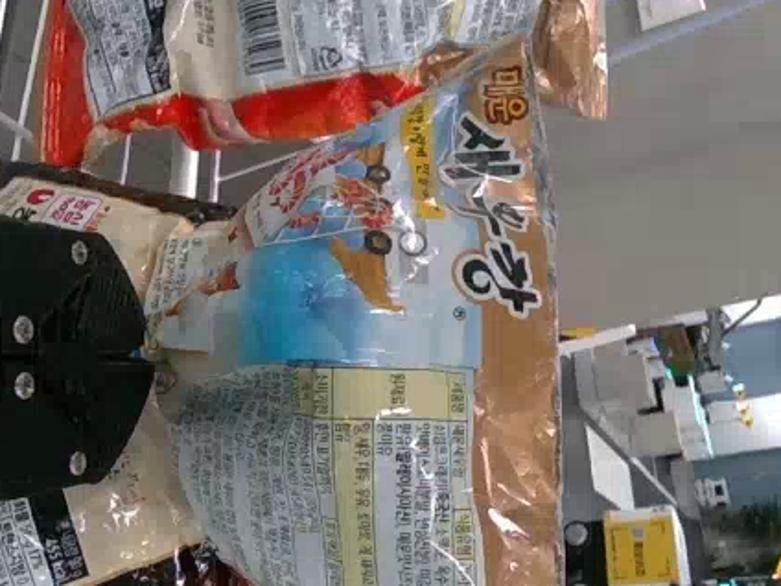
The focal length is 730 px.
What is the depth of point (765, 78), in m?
1.297
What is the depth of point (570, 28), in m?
0.246
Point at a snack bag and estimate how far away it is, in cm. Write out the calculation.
Location: (227, 30)
Edge pixels: (48, 40), (603, 40)
Span in the image = 603 - 48 = 555 px
Real span ≈ 20.1 cm
Distance from the camera = focal length × real span / span in the image = 730 × 20.1 / 555 = 26.4 cm
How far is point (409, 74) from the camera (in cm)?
25.0
